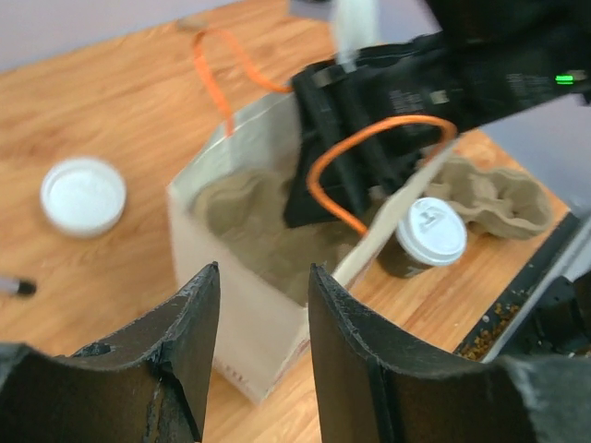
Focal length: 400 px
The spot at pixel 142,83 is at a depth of 61 cm.
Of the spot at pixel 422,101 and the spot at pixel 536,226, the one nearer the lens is the spot at pixel 422,101.
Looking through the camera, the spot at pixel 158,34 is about 68 cm away.
